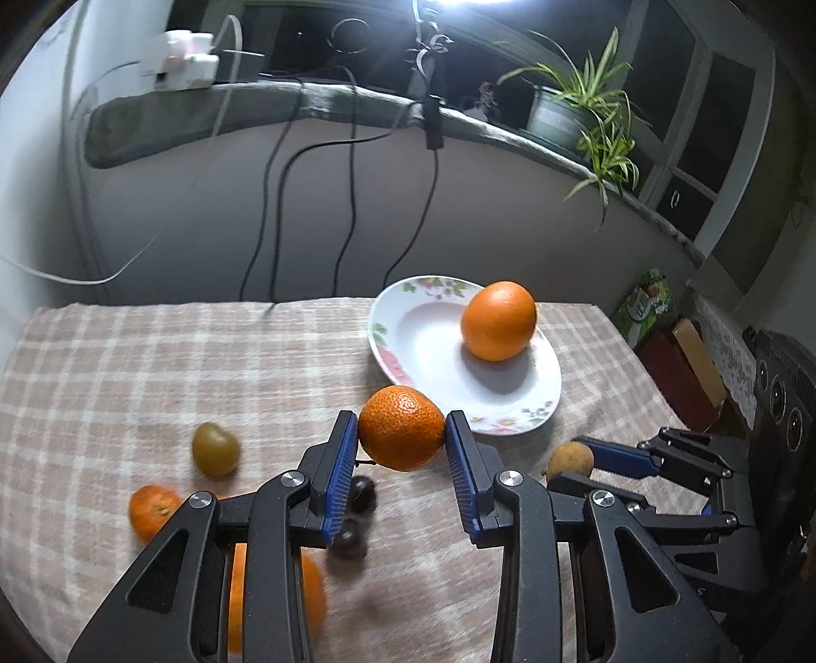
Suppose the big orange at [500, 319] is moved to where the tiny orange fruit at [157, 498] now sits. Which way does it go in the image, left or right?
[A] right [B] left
[B]
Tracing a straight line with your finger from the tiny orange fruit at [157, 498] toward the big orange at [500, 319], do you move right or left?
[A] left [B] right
[B]
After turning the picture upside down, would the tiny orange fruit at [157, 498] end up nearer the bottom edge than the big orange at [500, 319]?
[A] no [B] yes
[A]
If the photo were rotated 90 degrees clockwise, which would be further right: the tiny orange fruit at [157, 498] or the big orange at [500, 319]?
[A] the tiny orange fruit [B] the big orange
[B]
